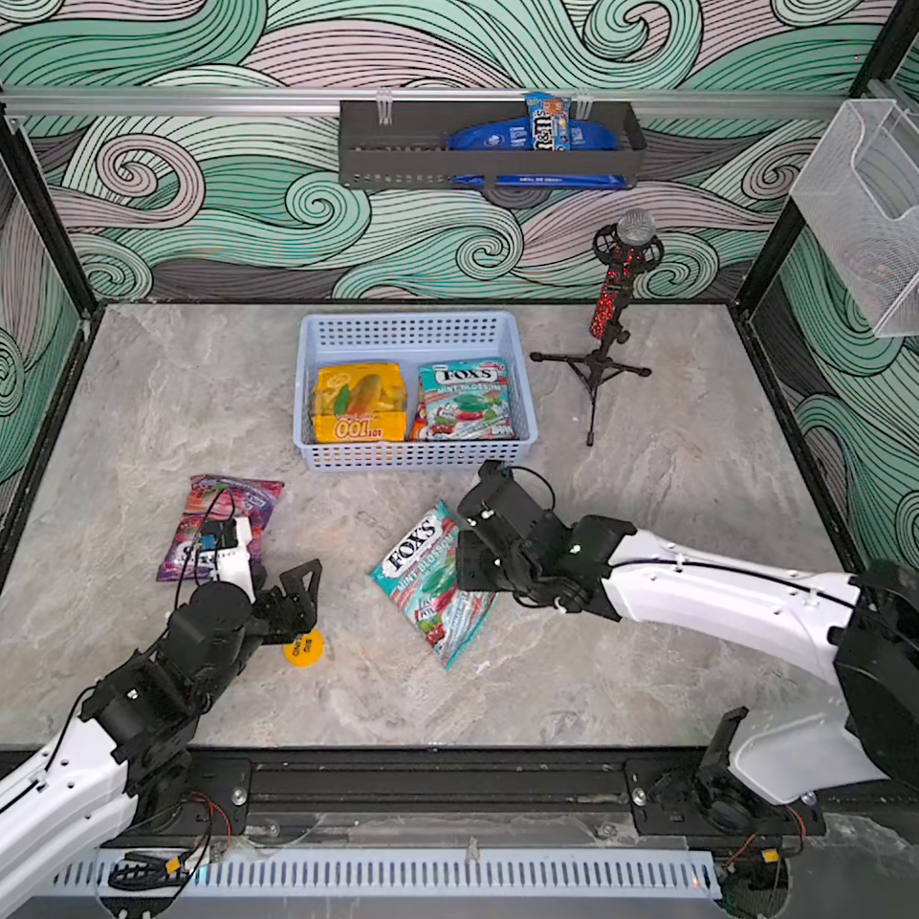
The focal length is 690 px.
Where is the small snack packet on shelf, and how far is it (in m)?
(550, 113), 0.925 m
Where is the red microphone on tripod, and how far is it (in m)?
(632, 246), 0.960 m
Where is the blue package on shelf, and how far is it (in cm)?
(585, 135), 94.5 cm
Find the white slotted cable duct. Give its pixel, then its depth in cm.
(679, 874), 70.5 cm
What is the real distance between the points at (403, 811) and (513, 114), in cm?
87.0
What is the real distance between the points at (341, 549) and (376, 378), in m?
0.257
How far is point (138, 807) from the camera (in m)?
0.627
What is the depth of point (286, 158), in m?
1.076
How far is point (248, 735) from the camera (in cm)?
79.4
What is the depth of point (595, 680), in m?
0.829
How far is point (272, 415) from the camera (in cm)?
108.6
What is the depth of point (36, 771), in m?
0.540
